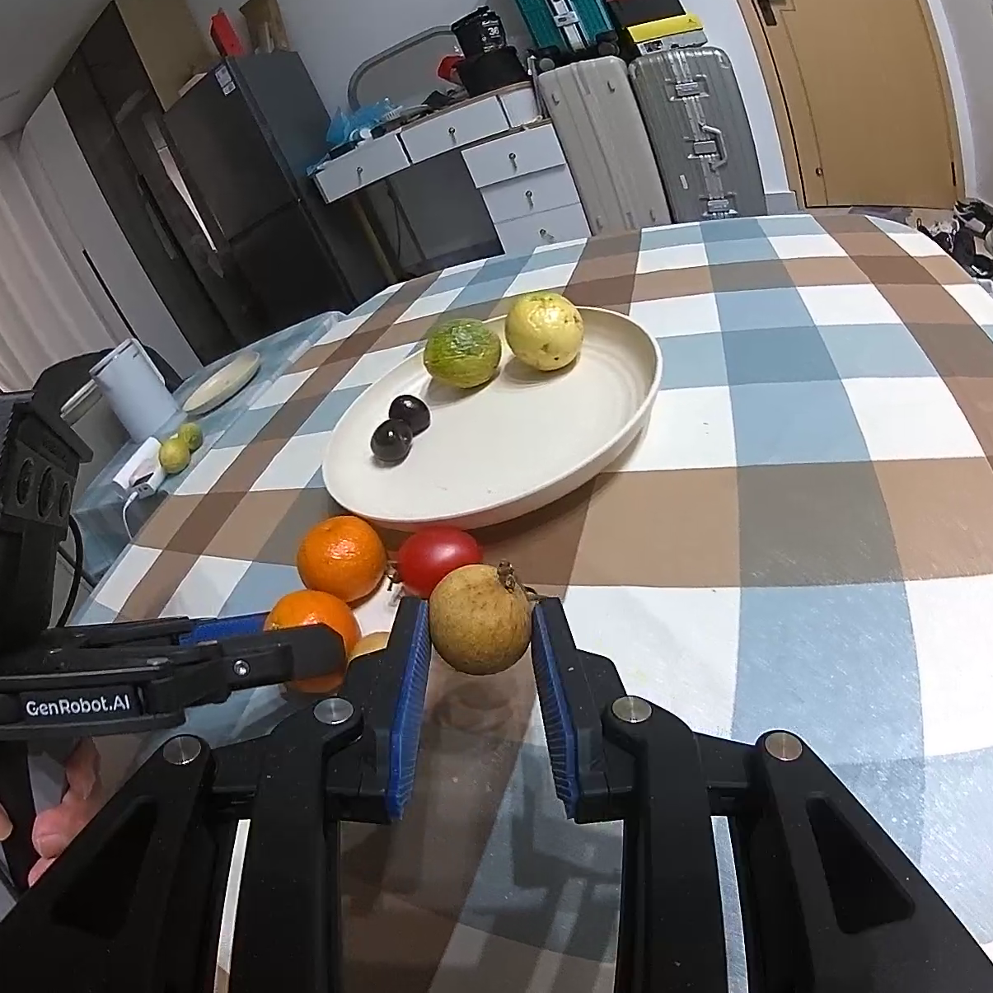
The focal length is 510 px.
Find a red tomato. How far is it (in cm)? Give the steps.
Pixel: (429, 555)
Endpoints: (400, 579), (467, 533)
Apparent span = sqrt((467 - 400)^2 + (579 - 533)^2) = 81 px
Actual span: about 3.3 cm
Distance = focal length * actual span / apparent span = 510 * 3.3 / 81 = 20.8 cm
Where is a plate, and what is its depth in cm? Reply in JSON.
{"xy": [223, 384], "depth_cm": 91.8}
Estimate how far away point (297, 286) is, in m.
2.230
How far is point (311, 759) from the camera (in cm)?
6.2
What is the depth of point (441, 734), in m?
0.162
